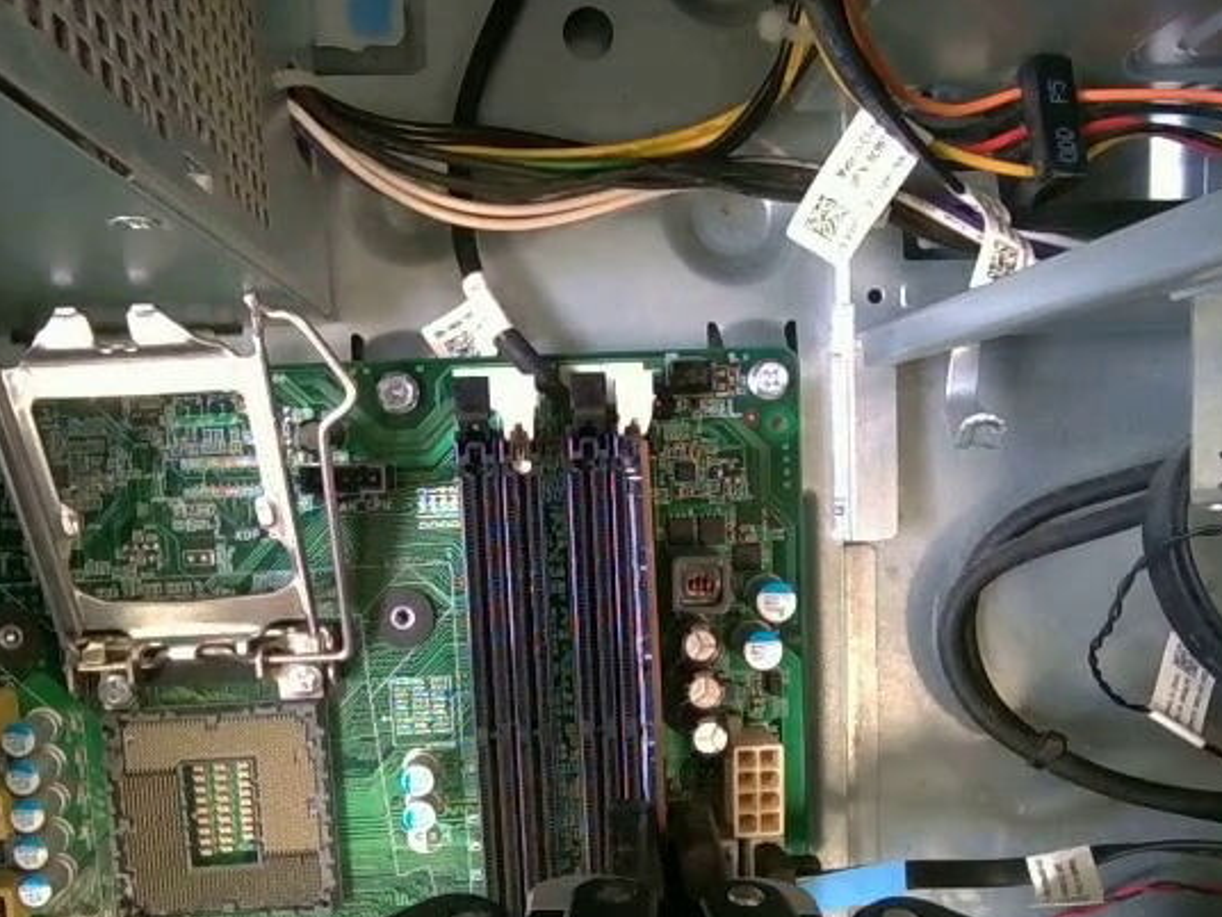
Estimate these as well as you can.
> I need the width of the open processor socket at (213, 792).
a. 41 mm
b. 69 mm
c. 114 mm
a. 41 mm
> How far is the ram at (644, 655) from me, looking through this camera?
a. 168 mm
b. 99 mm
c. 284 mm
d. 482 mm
a. 168 mm
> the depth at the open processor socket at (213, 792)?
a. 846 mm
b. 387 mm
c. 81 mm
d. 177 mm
d. 177 mm
